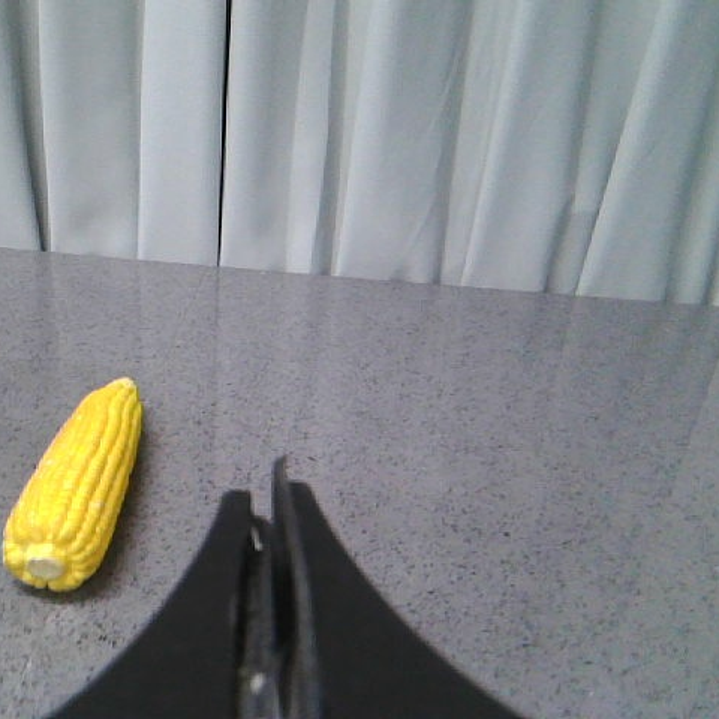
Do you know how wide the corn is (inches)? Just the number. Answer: 2.0
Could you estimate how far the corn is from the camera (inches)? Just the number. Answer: 14.8
